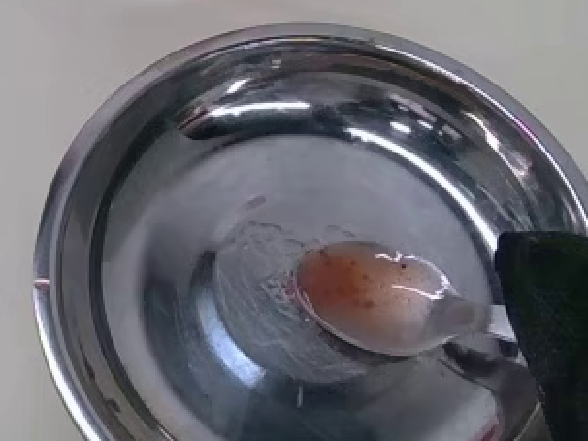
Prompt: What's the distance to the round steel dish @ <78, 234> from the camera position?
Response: About 19.4cm.

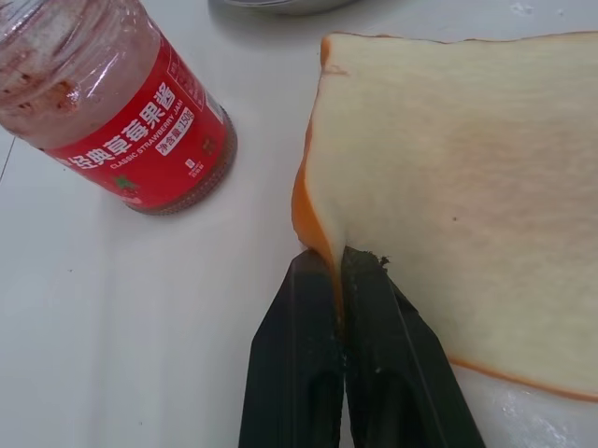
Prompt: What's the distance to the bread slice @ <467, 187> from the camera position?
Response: About 10.2cm.

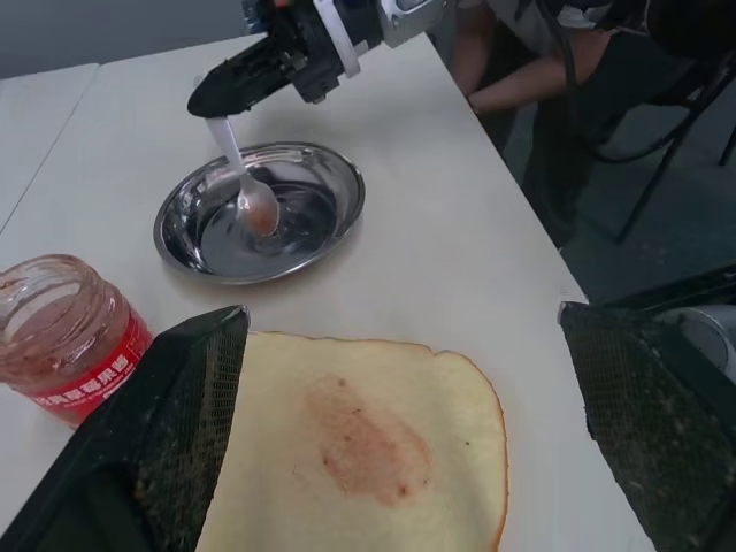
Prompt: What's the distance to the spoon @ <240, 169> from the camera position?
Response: About 32.8cm.

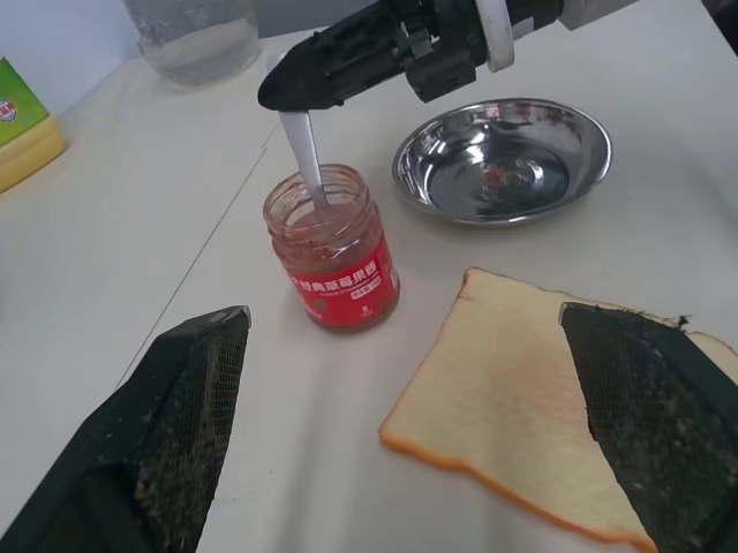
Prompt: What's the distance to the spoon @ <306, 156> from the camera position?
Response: About 22.4cm.

